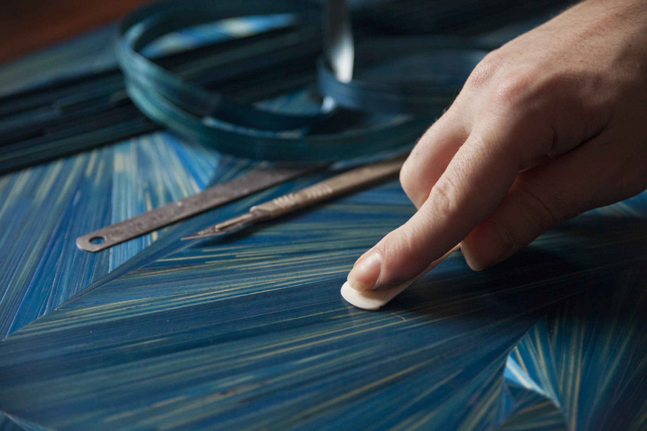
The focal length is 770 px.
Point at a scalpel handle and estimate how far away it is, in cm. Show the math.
Position in the image: (330, 188)
Opposite edges: (250, 211), (403, 162)
Size in pixels = sqrt((403 - 250)**2 + (211 - 162)**2) = 161 px
Physical size ~ 7.5 cm
Distance = focal length * physical size / size in pixels = 770 * 7.5 / 161 = 35.9 cm
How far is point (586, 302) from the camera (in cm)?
28.2
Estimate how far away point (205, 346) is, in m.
0.271
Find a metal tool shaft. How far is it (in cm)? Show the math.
Position in the image: (189, 206)
Opposite edges: (78, 247), (321, 165)
Size in pixels = sqrt((321 - 78)**2 + (247 - 165)**2) = 256 px
Physical size ~ 11.5 cm
Distance = focal length * physical size / size in pixels = 770 * 11.5 / 256 = 34.6 cm
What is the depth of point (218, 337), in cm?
27.4
